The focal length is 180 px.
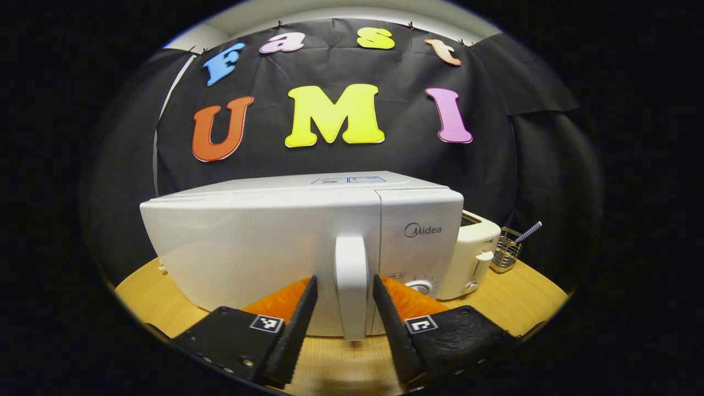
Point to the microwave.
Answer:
(264, 242)

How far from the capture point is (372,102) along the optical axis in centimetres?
55.3

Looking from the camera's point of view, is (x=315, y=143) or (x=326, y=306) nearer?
(x=326, y=306)

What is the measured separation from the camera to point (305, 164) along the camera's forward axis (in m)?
0.56

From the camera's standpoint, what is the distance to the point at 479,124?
53.1 cm

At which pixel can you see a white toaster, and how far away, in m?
(473, 253), 0.202 m

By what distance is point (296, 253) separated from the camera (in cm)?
11.9

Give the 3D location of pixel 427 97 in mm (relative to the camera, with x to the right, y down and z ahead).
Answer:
(306, -467, 540)

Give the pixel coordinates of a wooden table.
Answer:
(522, 308)

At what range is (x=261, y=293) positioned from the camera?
0.418 feet

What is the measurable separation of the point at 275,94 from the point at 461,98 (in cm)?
77.2

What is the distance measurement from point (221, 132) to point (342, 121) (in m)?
0.47

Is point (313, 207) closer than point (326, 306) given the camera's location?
Yes

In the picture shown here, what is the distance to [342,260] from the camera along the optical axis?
10.0 cm

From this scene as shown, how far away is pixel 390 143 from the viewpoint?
1.862 feet

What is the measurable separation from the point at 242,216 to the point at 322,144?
504 millimetres

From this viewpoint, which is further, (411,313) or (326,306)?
(326,306)

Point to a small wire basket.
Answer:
(506, 250)

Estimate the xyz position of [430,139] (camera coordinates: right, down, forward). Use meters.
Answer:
(0.292, -0.254, 0.560)

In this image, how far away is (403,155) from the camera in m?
0.57

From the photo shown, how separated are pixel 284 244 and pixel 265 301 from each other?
4.9cm

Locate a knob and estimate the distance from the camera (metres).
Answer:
(421, 287), 0.136 metres
